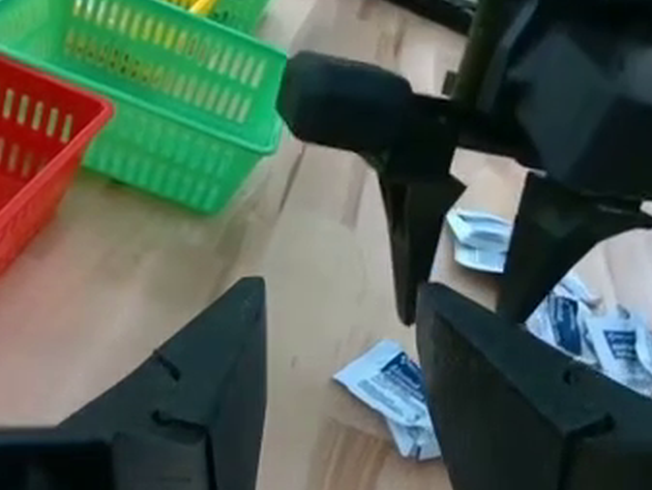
Operator: What left-right shift would put the TCP in line with the green bin at x=190, y=76, in cm? Round it. Leave out the unit. Count right as positive.
Robot: -7
Operator: fingertips to the green bin at x=190, y=76, forward component along the gripper's axis only, in cm? Round it. Leave out the unit.
Robot: 30
